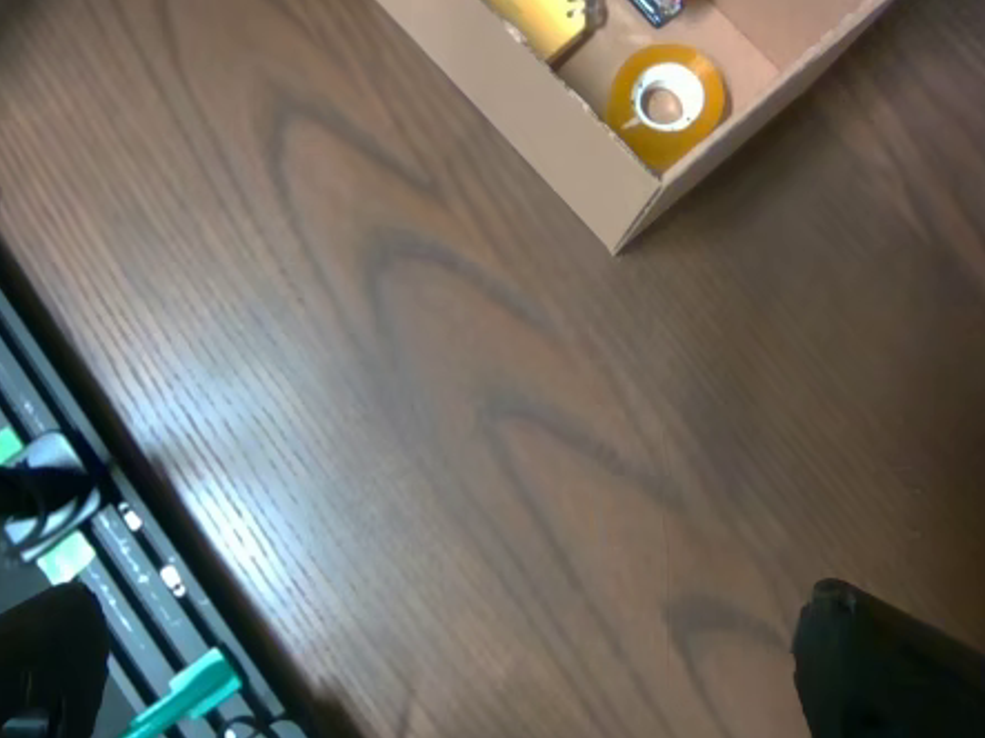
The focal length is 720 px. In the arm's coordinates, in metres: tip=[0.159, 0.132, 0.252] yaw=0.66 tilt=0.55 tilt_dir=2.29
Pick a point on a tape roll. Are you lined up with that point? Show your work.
Tape roll: at (665, 107)
Going straight down, the gripper lands at: (463, 511)
Offset right in the picture ≈ 0.103 m
Offset up in the picture ≈ 0.203 m
Picture right, in the arm's axes = (cos(yaw), sin(yaw)) = (cos(0.66), sin(0.66)) = (0.790, 0.613)
Picture up, in the arm's axes = (-sin(yaw), cos(yaw)) = (-0.613, 0.790)
Move = offset right × picture right + offset up × picture up = 0.103 × (0.790, 0.613) + 0.203 × (-0.613, 0.790) = (-0.043, 0.224) m
Target = tip + move = (0.159, 0.132) + (-0.043, 0.224) = (0.116, 0.356) m
Distance to move = √((-0.043)² + 0.224²) = 0.228 m
Lined up (within 0.02 m)? 0.228 ≥ 0.02, so no
